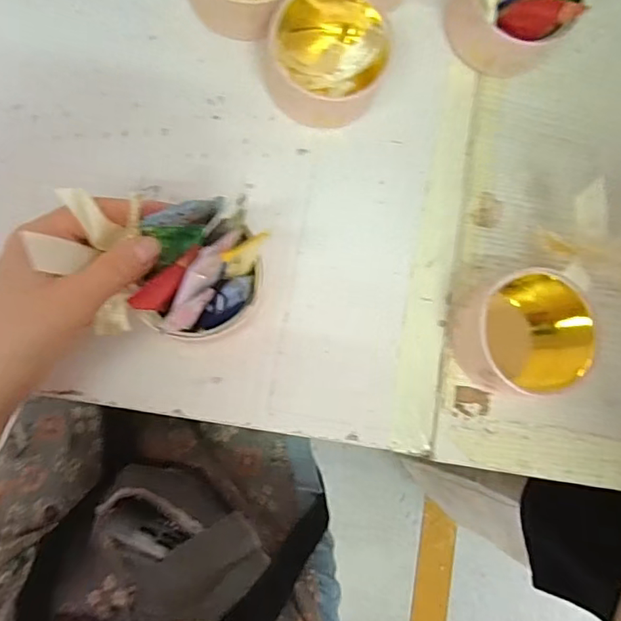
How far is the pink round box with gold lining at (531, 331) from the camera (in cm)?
35.8
